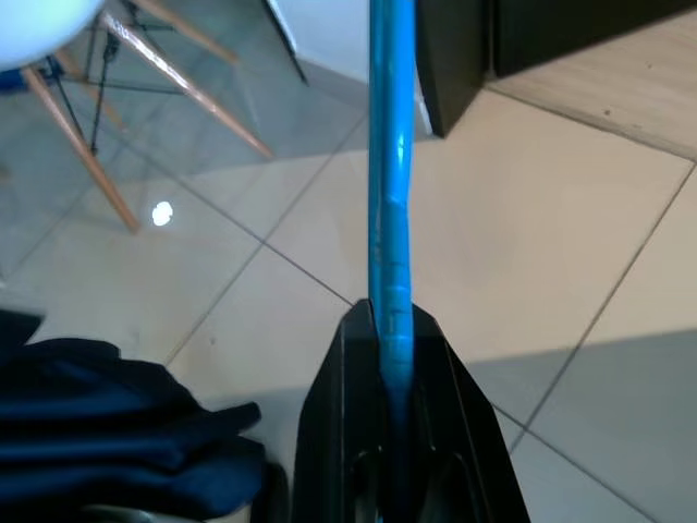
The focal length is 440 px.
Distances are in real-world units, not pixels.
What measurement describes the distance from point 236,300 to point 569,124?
2.554ft

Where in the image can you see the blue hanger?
(391, 163)

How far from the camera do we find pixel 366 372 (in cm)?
7.3

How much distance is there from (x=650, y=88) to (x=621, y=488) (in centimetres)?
73.9

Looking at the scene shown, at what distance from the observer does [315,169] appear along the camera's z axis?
3.357 ft

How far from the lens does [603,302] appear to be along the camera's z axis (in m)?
0.756

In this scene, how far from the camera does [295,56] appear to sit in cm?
105.9

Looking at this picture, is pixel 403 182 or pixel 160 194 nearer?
pixel 403 182

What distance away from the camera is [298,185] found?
3.342 feet

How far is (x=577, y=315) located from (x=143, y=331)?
891 millimetres

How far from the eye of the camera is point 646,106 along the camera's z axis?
2.831 feet

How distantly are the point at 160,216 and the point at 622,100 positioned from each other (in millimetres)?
1065

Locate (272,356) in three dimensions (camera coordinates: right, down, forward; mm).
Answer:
(-154, 202, 874)

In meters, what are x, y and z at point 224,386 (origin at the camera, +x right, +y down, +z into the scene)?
(-0.251, 0.262, 0.878)

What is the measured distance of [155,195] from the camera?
1.128 m

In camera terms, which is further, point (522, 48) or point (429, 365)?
point (522, 48)

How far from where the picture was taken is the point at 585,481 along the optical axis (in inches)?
26.59
